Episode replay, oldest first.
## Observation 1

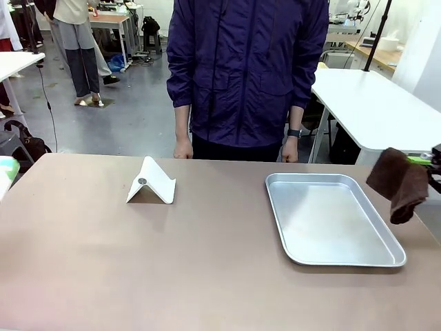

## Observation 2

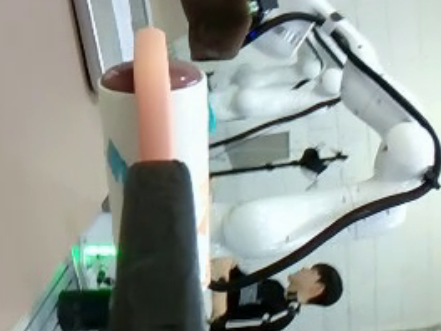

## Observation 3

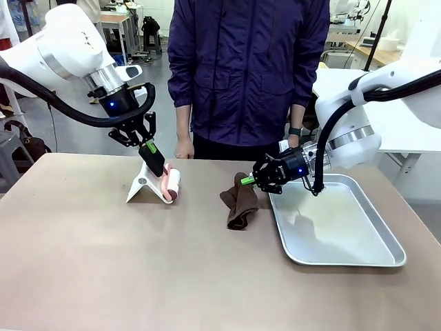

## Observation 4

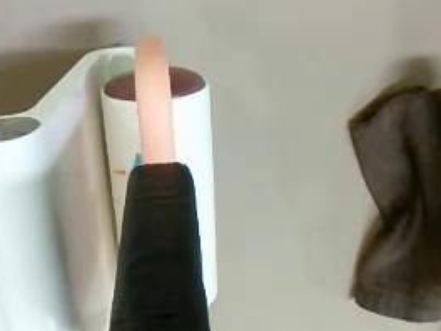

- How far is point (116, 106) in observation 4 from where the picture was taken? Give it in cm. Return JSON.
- {"value_cm": 21.2}
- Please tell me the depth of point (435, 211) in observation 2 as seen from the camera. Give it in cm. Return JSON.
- {"value_cm": 451.7}
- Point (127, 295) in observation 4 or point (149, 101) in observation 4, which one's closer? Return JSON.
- {"value": "point (127, 295) in observation 4"}
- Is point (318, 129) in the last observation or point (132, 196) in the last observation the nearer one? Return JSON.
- {"value": "point (132, 196) in the last observation"}
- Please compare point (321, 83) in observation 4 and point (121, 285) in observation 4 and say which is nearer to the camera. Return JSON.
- {"value": "point (121, 285) in observation 4"}
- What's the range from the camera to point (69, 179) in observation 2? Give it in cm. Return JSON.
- {"value_cm": 74.2}
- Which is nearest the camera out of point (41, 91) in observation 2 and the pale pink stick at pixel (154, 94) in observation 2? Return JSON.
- {"value": "pale pink stick at pixel (154, 94) in observation 2"}
